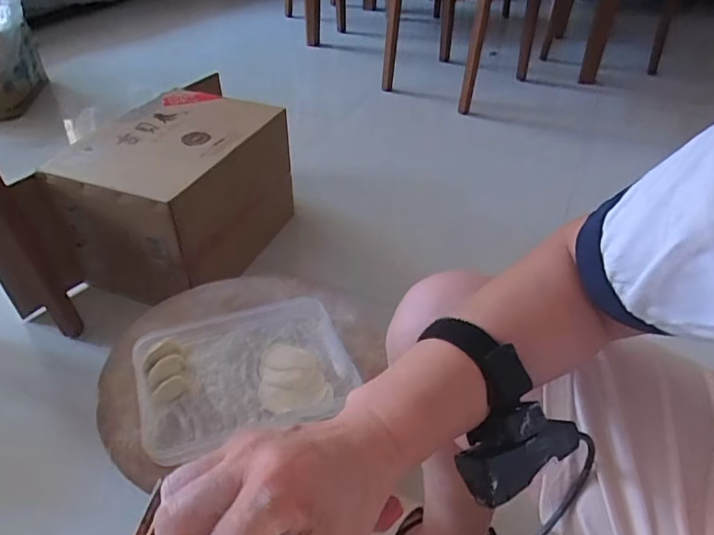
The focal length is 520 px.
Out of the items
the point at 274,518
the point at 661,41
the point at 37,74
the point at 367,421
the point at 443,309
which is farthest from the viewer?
the point at 661,41

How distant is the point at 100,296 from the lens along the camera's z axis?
1117mm

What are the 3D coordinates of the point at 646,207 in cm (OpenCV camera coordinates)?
(15.1, -3.1, 27.8)

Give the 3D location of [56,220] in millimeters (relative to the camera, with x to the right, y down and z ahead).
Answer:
(-603, -93, 1018)

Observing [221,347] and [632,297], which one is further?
[221,347]

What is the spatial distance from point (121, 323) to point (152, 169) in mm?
339

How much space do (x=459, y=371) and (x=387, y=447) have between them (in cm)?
6.1

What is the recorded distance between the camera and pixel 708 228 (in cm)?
23.8

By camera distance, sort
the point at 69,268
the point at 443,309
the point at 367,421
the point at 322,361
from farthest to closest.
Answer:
1. the point at 69,268
2. the point at 322,361
3. the point at 443,309
4. the point at 367,421

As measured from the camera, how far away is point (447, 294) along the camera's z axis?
18.20 inches

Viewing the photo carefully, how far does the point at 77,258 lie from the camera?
1081 mm

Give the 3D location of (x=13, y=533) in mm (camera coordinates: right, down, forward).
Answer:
(-485, 377, 711)

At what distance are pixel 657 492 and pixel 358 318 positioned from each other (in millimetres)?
512

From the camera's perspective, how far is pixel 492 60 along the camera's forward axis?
2.371 metres

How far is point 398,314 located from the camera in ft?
1.549

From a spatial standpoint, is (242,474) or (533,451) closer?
(242,474)

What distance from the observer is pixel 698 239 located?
244mm

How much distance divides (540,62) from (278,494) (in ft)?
7.968

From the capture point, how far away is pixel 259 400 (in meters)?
0.691

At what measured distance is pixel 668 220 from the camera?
0.261 metres

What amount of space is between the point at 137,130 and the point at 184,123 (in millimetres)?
111

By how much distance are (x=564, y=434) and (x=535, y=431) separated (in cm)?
2.0
